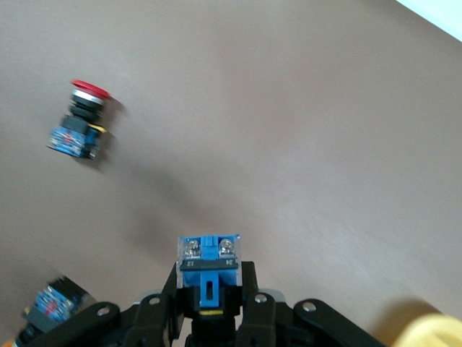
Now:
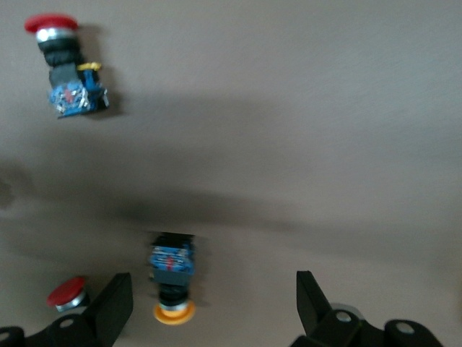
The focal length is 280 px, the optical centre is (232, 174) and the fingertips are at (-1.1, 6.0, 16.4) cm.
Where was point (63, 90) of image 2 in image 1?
[66, 132]
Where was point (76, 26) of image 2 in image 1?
[107, 98]
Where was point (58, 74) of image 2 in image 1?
[72, 121]
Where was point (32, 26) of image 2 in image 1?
[77, 84]
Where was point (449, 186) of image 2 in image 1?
out of view
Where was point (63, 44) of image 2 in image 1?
[89, 105]
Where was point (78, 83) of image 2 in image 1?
[81, 135]
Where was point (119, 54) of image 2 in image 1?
[124, 130]
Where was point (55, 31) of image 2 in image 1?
[90, 96]
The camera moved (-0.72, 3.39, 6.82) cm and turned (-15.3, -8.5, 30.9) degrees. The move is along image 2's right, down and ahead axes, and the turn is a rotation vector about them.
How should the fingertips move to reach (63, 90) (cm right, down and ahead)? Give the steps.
Same point in image 1: (66, 132)
Lens distortion: small
With the camera's turn undone = (66, 132) rotated by (15.3, 8.5, -30.9) degrees = (95, 141)
Disparity in y = 141 − 90 = 51 px
Pixels from centre = 141 − 174 = -33 px
Depth = (focal length × move down − pixels from centre × move ahead) ÷ disparity = (280 × 3.39 − (-33) × 6.82) ÷ 51 = (949.2 − (-225.06)) ÷ 51 = 1174.26 ÷ 51 = 23.0 cm
Right of the camera ≈ -14.1 cm
Down from the camera ≈ -7.0 cm
Offset = (right, down, depth) − fingertips = (-14.1, -7.0, 23.0) − (-1.1, 6.0, 16.4) = (-13.0, -13.0, 6.6) cm
Between the fingers? no
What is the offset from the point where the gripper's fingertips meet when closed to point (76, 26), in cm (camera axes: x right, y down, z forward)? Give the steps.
Same point in image 1: (107, 98)
Lens distortion: small
With the camera's turn undone = (107, 98) rotated by (15.3, 8.5, -30.9) degrees = (104, 90)
Disparity in y = 90 − 26 = 64 px
Pixels from centre = 90 − 174 = -84 px
Depth = (focal length × move down − pixels from centre × move ahead) ÷ disparity = (280 × 3.39 − (-84) × 6.82) ÷ 64 = (949.2 − (-572.88)) ÷ 64 = 1522.08 ÷ 64 = 23.8 cm
Right of the camera ≈ -13.5 cm
Down from the camera ≈ -12.7 cm
Offset = (right, down, depth) − fingertips = (-13.5, -12.7, 23.8) − (-1.1, 6.0, 16.4) = (-12.4, -18.7, 7.4) cm
Between the fingers? no
